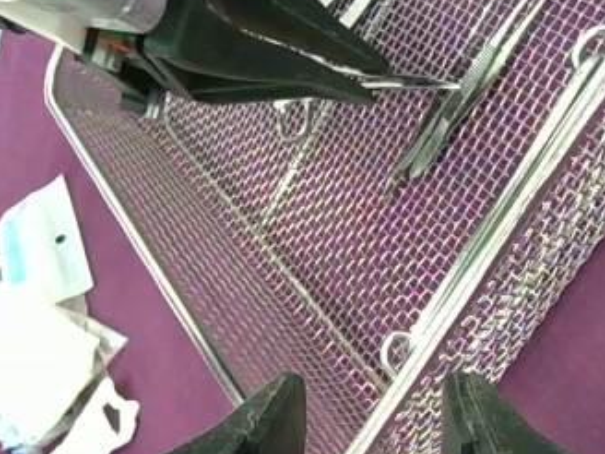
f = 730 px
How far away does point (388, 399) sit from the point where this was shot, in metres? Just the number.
0.23
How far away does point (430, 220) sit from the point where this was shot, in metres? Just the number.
0.31
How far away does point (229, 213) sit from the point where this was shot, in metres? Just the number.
0.43
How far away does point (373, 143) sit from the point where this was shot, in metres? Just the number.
0.35
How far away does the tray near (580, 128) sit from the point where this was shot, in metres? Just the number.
0.20
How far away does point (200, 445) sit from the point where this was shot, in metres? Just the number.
0.10
